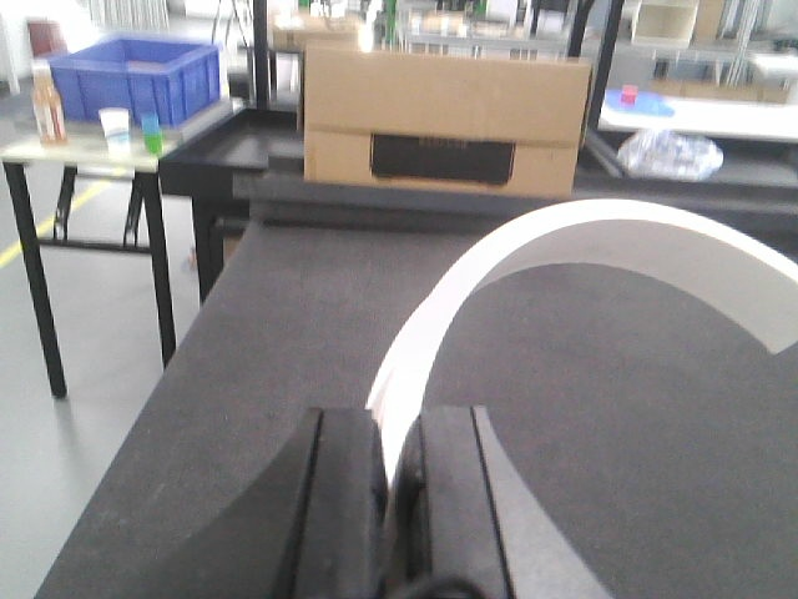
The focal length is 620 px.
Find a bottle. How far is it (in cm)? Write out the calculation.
Pixel: (48, 111)
Endpoints: (41, 62), (52, 142)
Apparent size = √((52 − 41)² + (142 − 62)²) = 81 px
Real size ≈ 19.4 cm
Distance from the camera = focal length × real size ÷ apparent size = 620 × 19.4 ÷ 81 = 148.5 cm
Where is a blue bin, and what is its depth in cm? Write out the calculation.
Pixel: (167, 77)
Endpoints: (54, 78), (219, 84)
Apparent size = √((219 − 54)² + (84 − 78)²) = 165 px
Real size ≈ 44.7 cm
Distance from the camera = focal length × real size ÷ apparent size = 620 × 44.7 ÷ 165 = 168.0 cm
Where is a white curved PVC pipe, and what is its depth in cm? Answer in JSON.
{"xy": [696, 255], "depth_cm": 17.9}
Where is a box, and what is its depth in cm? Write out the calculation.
Pixel: (394, 119)
Endpoints: (306, 113), (581, 130)
Apparent size = √((581 − 306)² + (130 − 113)²) = 276 px
Real size ≈ 45.6 cm
Distance from the camera = focal length × real size ÷ apparent size = 620 × 45.6 ÷ 276 = 102.4 cm
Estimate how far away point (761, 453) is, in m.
0.621
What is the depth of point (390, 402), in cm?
11.2
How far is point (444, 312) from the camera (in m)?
0.146
